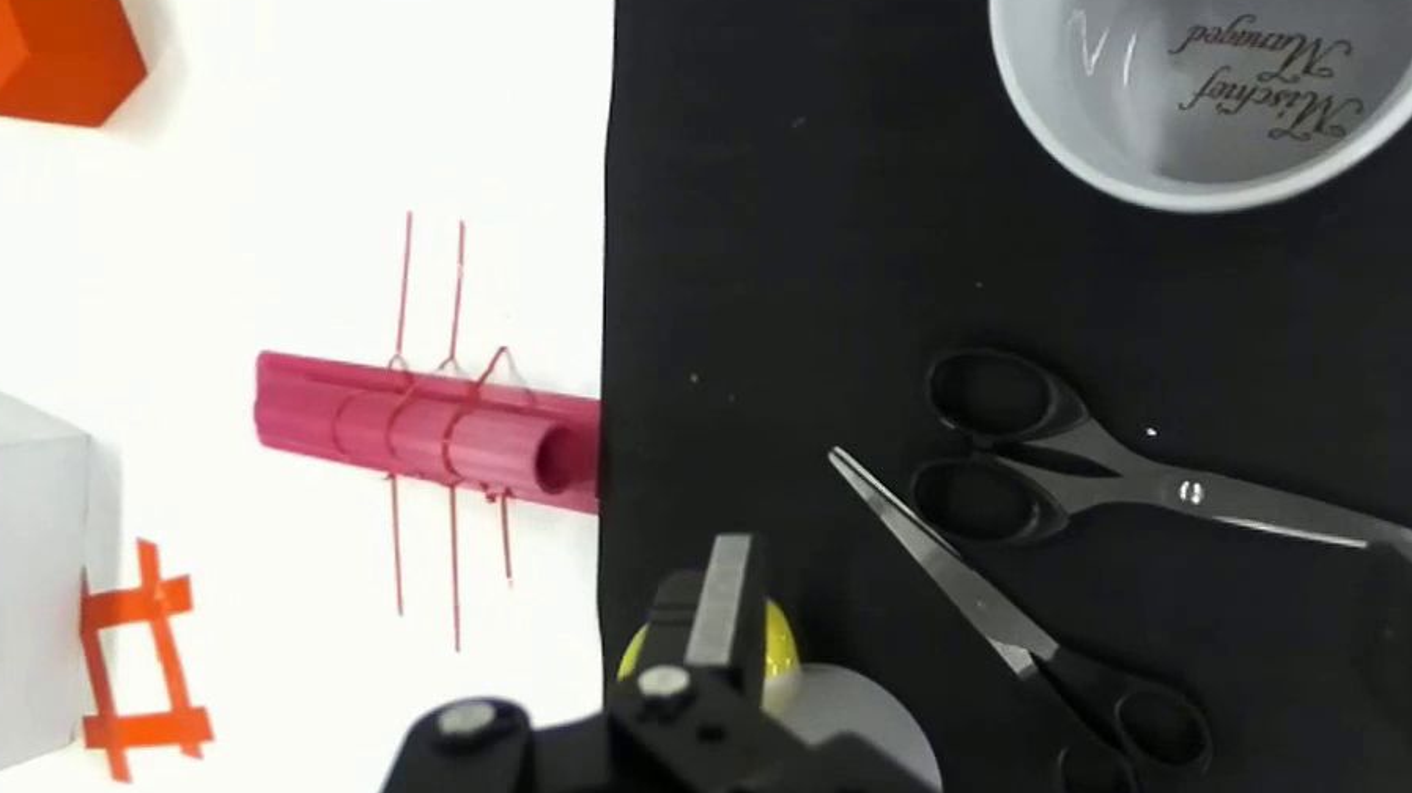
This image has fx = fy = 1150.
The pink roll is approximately 4.4 cm in width.
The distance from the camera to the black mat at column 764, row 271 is 38.1 cm.
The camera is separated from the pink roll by 43.0 cm.
